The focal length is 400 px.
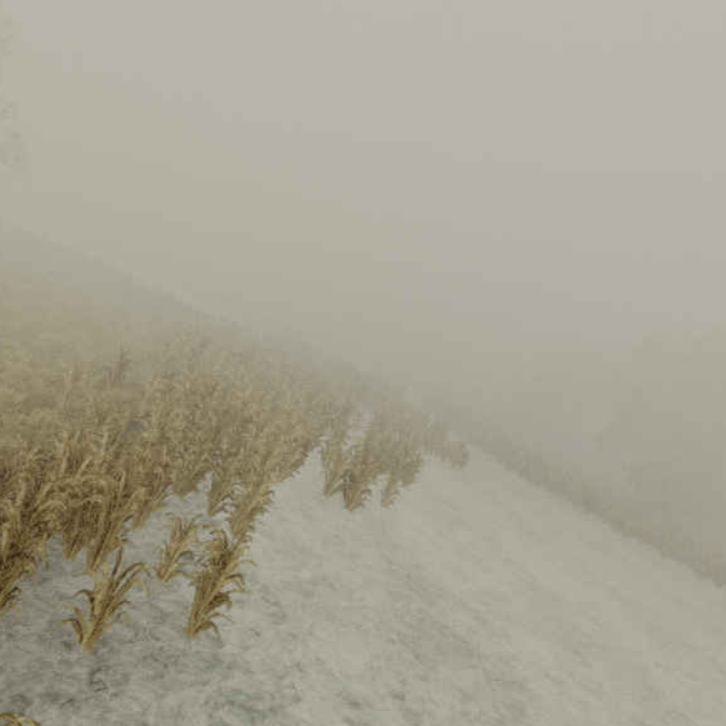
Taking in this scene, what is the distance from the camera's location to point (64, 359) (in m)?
12.7

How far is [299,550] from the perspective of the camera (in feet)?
29.3

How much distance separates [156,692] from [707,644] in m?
18.5

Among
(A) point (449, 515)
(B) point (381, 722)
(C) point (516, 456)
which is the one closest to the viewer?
(B) point (381, 722)

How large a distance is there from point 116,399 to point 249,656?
27.0 ft

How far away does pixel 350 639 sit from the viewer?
23.2 feet

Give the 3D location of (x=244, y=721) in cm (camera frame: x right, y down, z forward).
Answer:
(-149, 452, 492)

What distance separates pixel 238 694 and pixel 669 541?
27.6 meters

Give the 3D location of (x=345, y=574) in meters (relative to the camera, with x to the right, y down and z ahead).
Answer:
(-0.39, 4.77, 8.88)

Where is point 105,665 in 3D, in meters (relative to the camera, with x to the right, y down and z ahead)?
(-3.15, 3.72, 4.81)

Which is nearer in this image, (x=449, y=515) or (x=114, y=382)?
(x=114, y=382)

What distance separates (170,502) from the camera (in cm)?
844

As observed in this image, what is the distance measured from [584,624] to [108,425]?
45.9ft

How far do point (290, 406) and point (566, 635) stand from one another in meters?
10.9

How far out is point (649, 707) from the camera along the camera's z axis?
355 inches

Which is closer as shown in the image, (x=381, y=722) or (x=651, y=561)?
(x=381, y=722)

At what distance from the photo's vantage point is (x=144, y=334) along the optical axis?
67.2ft

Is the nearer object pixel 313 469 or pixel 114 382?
pixel 114 382

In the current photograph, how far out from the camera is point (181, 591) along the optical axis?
6380 millimetres

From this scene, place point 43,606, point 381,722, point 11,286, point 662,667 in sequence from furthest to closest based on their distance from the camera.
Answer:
point 11,286 → point 662,667 → point 381,722 → point 43,606

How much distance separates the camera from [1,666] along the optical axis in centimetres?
432
